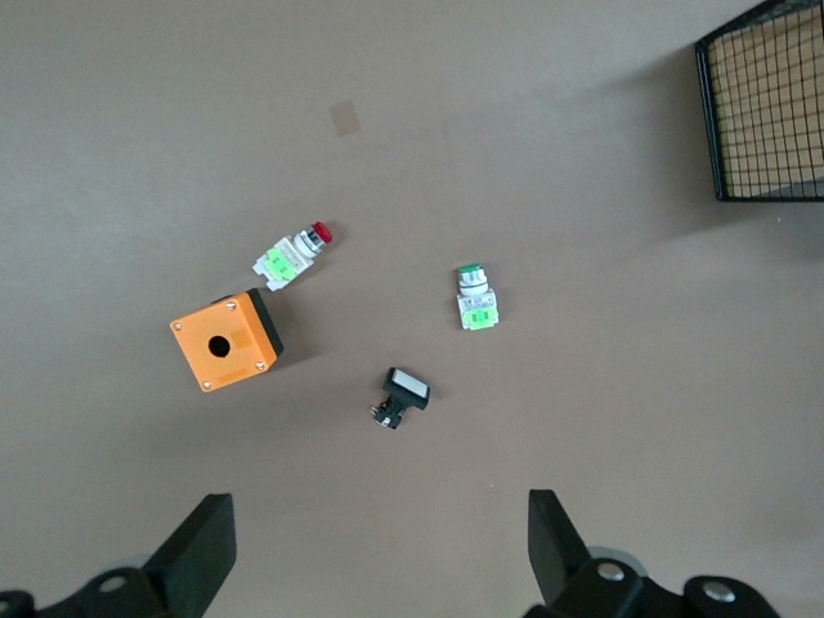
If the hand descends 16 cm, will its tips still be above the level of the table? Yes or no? yes
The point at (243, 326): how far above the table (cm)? It's 6.0 cm up.
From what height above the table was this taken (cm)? The camera is at 52.2 cm.
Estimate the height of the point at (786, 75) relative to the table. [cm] It's 7.1 cm up.
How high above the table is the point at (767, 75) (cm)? Its height is 4.5 cm.
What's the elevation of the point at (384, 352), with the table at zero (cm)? Its height is 0.0 cm.
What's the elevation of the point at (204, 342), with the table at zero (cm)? It's 6.1 cm up.
